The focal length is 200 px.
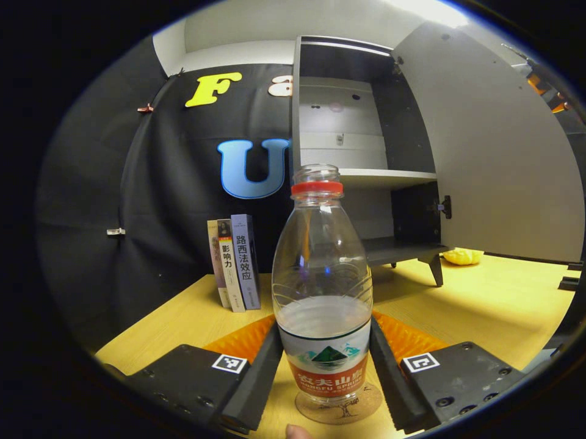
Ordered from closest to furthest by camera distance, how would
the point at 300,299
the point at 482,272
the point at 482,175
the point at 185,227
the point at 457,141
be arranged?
the point at 300,299, the point at 482,175, the point at 457,141, the point at 482,272, the point at 185,227

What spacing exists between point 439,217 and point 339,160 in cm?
40.0

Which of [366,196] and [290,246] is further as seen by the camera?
[366,196]

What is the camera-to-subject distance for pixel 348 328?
9.0cm

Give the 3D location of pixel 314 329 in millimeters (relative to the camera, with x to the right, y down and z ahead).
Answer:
(9, 69, 92)

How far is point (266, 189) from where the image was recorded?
2.617ft

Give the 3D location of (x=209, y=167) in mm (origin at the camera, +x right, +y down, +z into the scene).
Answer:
(-375, -253, 778)

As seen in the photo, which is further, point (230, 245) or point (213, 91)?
point (213, 91)

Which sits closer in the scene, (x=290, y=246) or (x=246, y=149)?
(x=290, y=246)

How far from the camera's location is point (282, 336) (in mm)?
105

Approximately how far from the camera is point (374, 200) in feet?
2.061

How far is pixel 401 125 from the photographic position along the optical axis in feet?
1.667

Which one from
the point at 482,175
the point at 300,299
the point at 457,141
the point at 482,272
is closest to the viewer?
the point at 300,299

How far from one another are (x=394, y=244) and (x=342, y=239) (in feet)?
1.577

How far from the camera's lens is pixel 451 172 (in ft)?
1.068

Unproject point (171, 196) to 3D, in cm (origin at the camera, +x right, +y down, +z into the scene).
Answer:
(-55.3, -11.5, 75.2)

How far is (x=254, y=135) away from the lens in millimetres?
802

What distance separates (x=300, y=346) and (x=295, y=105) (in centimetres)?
44.1

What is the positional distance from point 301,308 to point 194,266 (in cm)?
83.8

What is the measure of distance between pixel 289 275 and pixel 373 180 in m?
0.402

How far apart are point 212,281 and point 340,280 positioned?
2.339ft

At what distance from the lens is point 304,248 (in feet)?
0.348

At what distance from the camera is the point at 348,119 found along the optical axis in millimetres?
657
